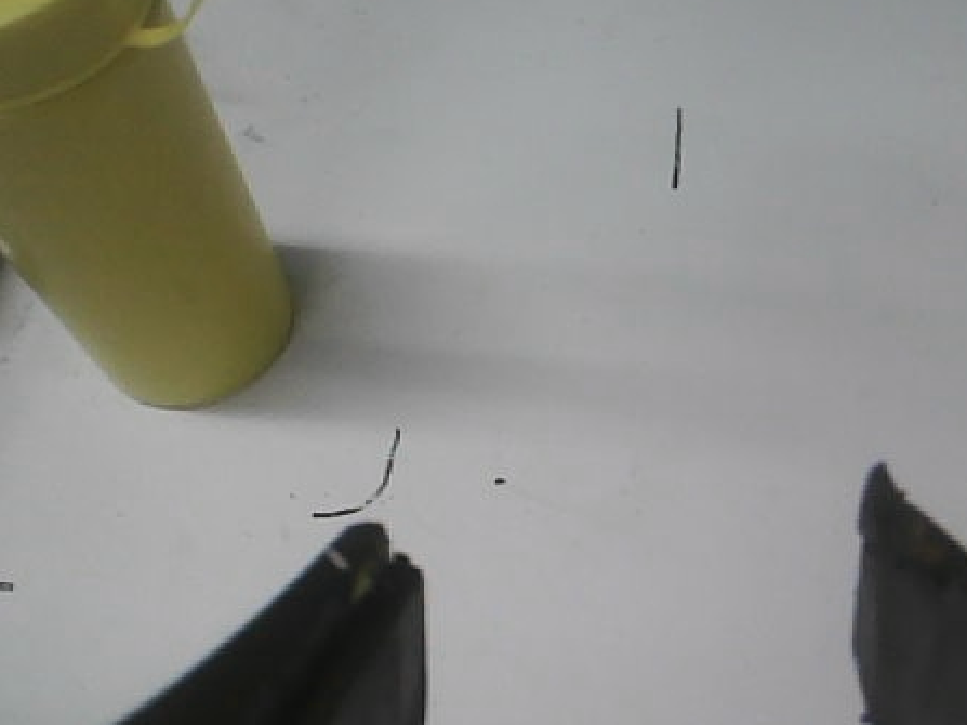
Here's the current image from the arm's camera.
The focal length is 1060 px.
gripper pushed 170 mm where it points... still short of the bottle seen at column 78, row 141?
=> No
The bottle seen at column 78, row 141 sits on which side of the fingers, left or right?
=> Left, judging by the image.
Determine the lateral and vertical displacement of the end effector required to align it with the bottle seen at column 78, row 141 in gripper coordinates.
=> Move the gripper 117 mm left and 23 mm up.
